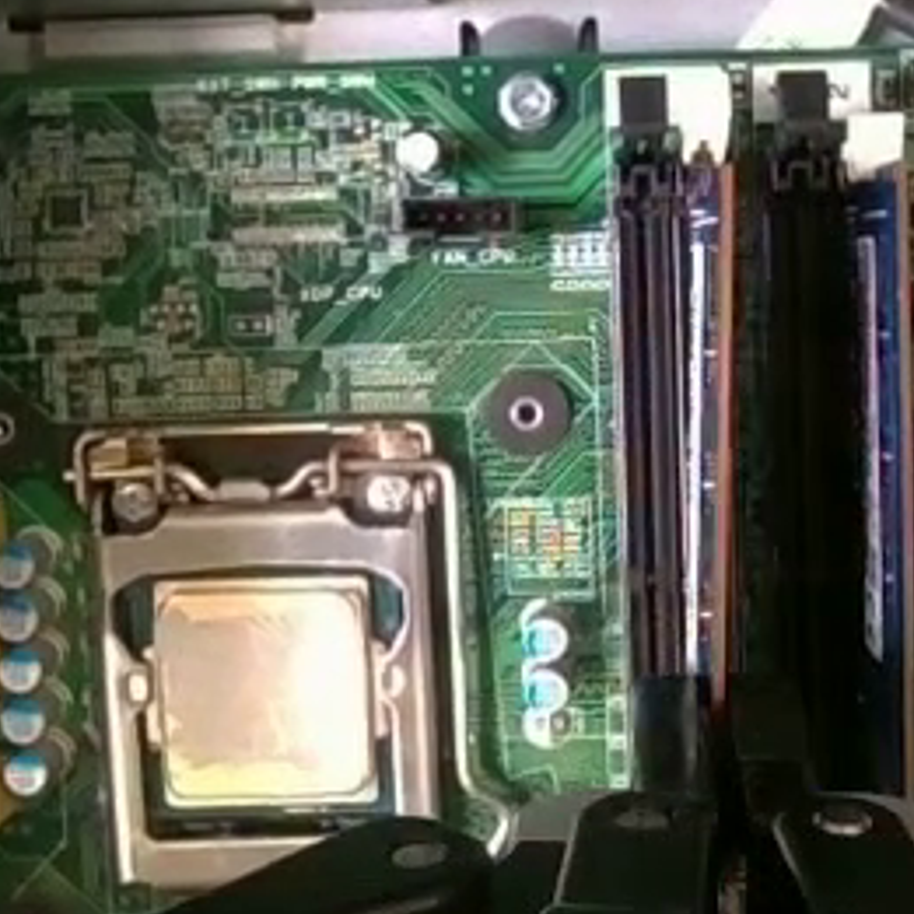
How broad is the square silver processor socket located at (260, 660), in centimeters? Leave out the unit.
3.0
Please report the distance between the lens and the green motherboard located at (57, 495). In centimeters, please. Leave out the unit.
19.5
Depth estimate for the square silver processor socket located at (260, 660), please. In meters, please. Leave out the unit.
0.193
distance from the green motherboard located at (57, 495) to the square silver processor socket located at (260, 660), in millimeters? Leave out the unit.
37
